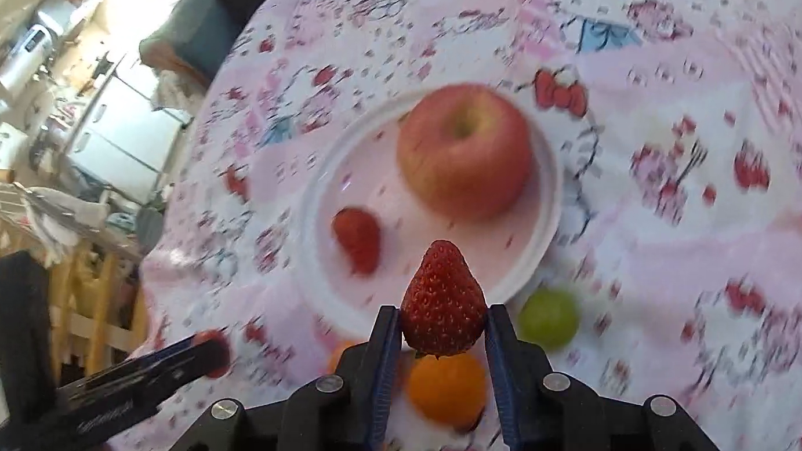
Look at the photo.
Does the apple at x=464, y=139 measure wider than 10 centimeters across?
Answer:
No.
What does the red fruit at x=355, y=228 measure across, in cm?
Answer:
3.0 centimeters.
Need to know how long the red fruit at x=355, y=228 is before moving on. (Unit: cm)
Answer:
4.7 centimeters.
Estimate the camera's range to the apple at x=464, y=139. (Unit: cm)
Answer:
18.8 centimeters.
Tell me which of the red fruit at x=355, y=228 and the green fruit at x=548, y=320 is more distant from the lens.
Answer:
The red fruit.
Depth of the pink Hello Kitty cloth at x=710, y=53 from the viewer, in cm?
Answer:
18.0 centimeters.
